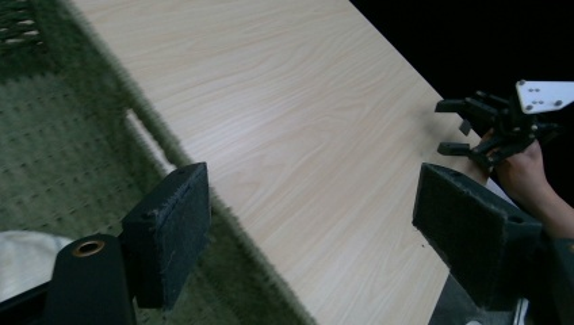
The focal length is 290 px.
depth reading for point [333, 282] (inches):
11.6
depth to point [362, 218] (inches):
13.8
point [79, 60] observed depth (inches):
8.3
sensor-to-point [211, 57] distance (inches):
14.5
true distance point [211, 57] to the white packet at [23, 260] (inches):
10.9
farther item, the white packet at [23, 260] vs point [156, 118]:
white packet at [23, 260]
